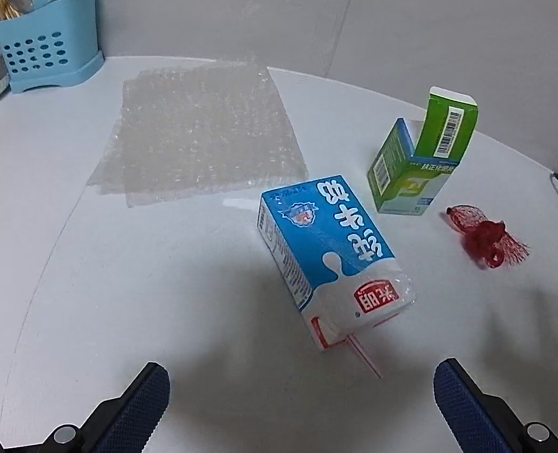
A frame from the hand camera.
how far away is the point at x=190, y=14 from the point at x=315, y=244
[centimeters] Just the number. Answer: 35.0
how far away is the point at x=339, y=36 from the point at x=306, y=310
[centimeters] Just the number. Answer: 33.1
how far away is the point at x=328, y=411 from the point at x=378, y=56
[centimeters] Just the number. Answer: 39.1
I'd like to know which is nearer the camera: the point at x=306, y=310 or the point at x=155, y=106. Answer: point at x=306, y=310
